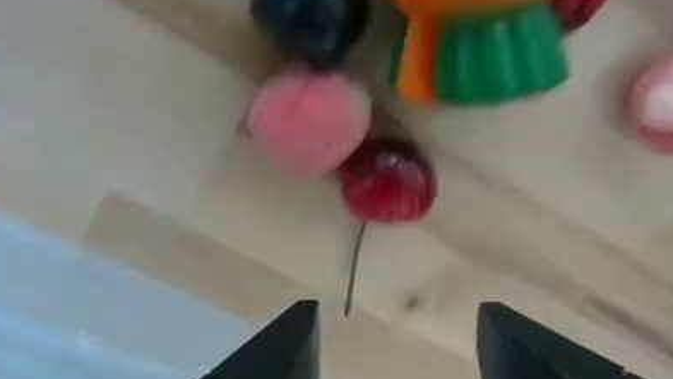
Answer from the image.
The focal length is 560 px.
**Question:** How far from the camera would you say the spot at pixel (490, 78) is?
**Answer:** 0.114 m

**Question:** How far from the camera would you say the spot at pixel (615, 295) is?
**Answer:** 0.183 m

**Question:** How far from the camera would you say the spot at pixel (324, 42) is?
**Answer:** 0.129 m

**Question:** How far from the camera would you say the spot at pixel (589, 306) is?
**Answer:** 0.184 m

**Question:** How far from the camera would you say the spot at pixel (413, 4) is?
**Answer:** 0.116 m

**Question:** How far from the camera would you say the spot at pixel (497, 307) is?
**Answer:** 0.099 m

